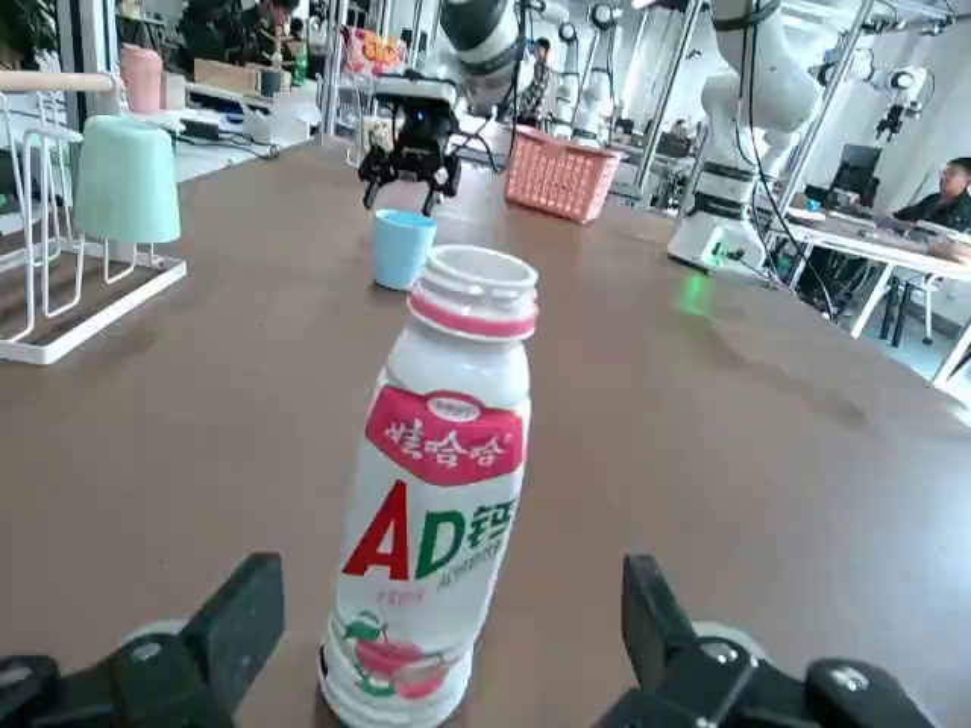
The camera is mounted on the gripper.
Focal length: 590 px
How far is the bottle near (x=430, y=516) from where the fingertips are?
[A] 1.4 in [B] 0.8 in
[A] 1.4 in

